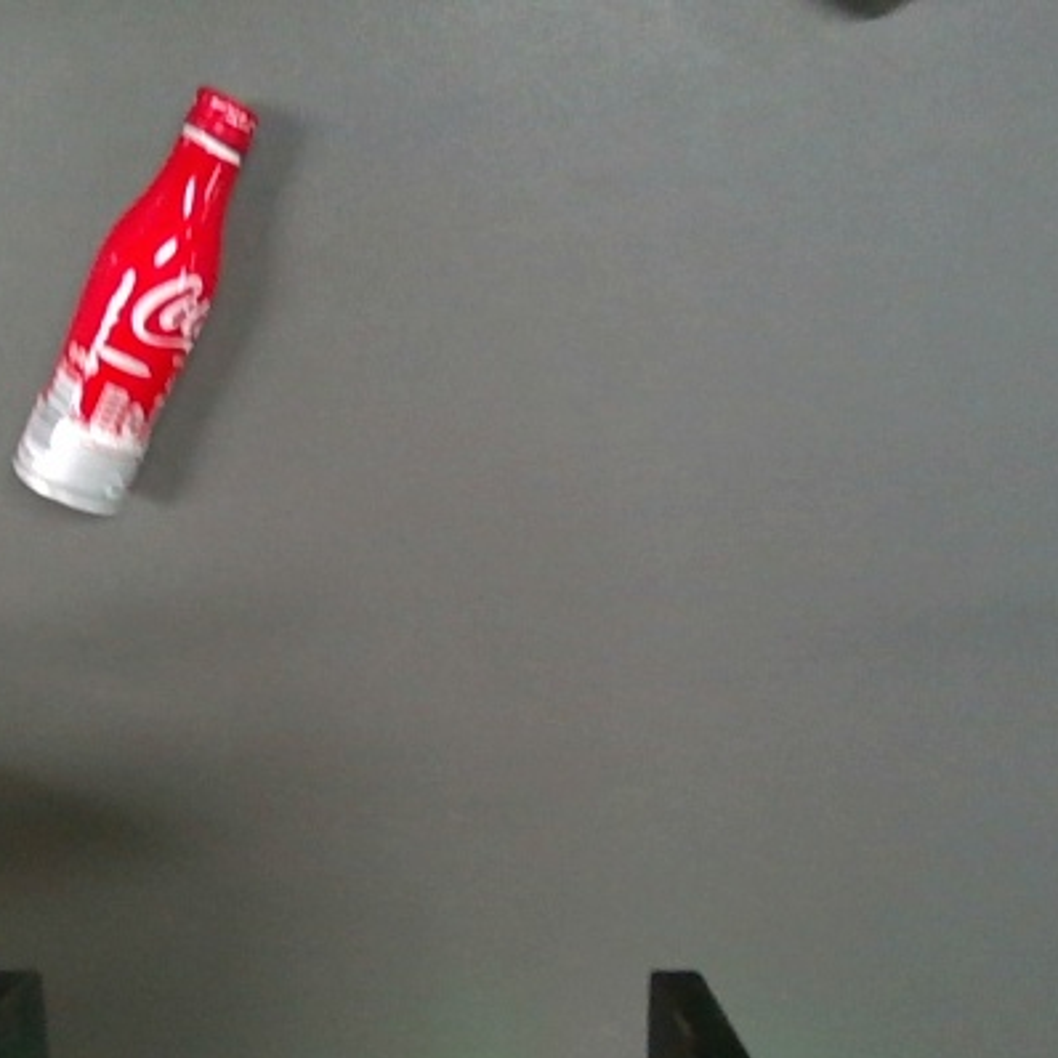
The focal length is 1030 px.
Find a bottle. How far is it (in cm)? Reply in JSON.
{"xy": [150, 291], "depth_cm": 43.3}
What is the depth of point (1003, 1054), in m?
0.64
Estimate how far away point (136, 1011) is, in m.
0.61
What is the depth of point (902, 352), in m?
0.49
